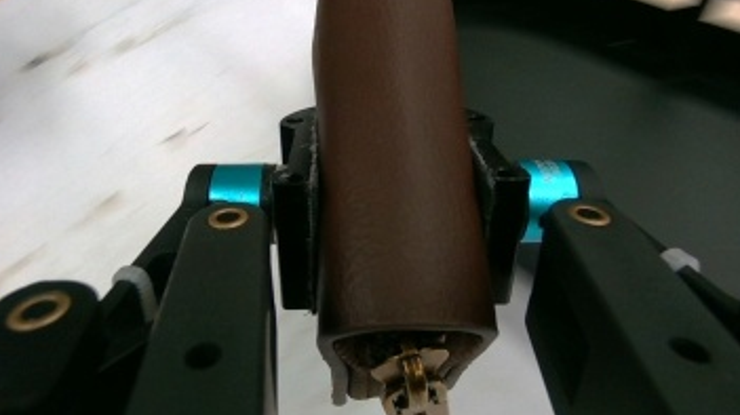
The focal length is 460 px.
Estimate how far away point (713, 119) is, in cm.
21.9
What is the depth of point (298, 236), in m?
0.09
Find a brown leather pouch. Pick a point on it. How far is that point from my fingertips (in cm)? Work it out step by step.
Where the fingertips would meet: at (381, 197), depth ≈ 11.2 cm
Brown leather pouch: at (403, 277), depth ≈ 7.8 cm
Forward = object depth - fingertip depth = 7.8 - 11.2 = -3.4 cm
Right of the fingertips ≈ 0.1 cm
Down from the fingertips ≈ 1.2 cm
Total distance = sqrt(forward^2 + right^2 + down^2) = sqrt((-3.4)^2 + 0.1^2 + 1.2^2) = 3.6 cm
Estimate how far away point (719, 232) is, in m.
0.18
